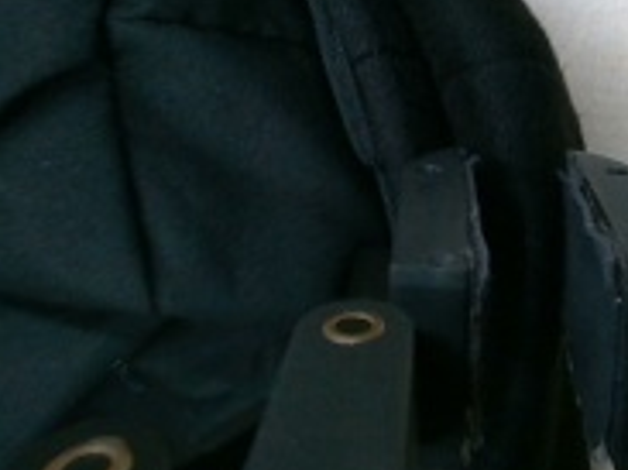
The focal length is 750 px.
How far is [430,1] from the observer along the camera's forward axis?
0.327ft

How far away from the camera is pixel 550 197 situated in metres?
0.098

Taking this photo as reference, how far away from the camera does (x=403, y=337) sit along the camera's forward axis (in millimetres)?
71

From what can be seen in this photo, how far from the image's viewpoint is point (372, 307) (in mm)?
77

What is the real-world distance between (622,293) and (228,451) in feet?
0.130

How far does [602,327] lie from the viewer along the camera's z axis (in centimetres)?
7.7

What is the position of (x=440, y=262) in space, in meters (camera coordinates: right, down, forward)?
(0.013, 0.003, 0.075)

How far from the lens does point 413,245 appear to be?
79 mm

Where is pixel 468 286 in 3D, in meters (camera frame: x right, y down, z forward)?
(0.016, 0.005, 0.074)

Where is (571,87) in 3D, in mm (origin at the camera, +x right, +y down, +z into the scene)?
(53, -30, 145)

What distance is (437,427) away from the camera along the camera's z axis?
0.079 meters

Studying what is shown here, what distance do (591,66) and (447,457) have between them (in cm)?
9.5

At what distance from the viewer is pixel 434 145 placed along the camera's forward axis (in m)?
0.104

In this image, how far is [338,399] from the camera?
6.4cm
